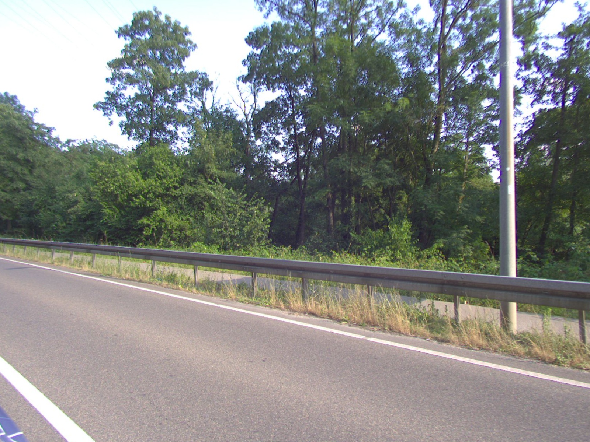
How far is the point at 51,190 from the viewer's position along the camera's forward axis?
102ft

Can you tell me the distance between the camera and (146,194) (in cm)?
1790

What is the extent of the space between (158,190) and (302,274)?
530 inches

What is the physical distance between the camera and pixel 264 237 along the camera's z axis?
14.7 meters

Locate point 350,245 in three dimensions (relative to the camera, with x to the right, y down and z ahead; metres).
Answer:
(3.28, 1.38, 21.94)

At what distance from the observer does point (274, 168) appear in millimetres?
27769

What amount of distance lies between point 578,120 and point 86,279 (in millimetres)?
23547

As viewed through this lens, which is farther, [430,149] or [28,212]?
[28,212]

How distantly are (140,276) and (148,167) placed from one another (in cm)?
1276

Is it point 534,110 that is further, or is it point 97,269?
point 97,269

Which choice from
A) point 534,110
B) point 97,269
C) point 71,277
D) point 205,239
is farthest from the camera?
point 205,239

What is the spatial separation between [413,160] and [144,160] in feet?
50.4

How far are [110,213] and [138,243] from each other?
2.16 metres

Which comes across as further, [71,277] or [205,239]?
[205,239]

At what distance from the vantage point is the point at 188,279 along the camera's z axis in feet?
31.0

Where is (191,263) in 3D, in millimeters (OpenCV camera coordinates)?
(-2475, 992, 8702)

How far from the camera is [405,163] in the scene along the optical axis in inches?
819

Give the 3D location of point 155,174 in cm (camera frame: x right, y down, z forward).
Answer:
(-761, -248, 1965)

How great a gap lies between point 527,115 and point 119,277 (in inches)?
397

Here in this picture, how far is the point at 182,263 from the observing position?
29.4ft

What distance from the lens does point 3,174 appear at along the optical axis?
3372cm

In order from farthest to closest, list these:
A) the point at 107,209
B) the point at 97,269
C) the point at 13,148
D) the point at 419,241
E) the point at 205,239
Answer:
the point at 13,148, the point at 107,209, the point at 205,239, the point at 419,241, the point at 97,269

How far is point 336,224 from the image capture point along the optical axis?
70.9ft
